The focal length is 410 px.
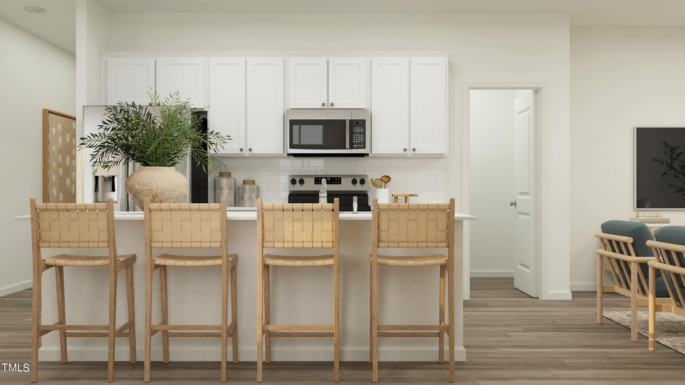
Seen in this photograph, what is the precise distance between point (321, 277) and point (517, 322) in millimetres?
1896

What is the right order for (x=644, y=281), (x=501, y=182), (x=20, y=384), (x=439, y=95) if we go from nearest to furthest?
(x=20, y=384)
(x=644, y=281)
(x=439, y=95)
(x=501, y=182)

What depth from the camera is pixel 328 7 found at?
4.21 m

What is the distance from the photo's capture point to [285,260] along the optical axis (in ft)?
7.55

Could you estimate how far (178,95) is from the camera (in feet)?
13.5

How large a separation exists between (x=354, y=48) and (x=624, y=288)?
3.28 meters

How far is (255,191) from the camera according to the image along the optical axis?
14.1ft

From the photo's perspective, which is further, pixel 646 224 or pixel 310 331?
pixel 646 224

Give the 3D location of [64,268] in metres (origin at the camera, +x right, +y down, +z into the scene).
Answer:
(-1.77, 0.49, 2.62)

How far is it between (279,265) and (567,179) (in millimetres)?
3394

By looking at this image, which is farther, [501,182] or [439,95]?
[501,182]

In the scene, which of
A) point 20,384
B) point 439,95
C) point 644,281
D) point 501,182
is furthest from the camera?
point 501,182

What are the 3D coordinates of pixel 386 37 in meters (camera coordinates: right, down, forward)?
(0.47, -1.63, 4.31)

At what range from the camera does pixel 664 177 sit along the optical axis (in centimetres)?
465

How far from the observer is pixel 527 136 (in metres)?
4.57

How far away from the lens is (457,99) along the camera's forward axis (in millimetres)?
4312

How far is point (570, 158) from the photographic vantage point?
4.68 meters

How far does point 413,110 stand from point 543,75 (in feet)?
4.83

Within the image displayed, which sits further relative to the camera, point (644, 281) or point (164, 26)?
point (164, 26)

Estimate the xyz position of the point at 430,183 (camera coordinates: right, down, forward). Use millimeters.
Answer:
(936, -95, 4375)

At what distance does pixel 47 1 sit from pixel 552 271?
5762 mm

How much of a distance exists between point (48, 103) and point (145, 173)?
11.8 ft

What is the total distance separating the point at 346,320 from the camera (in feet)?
8.63
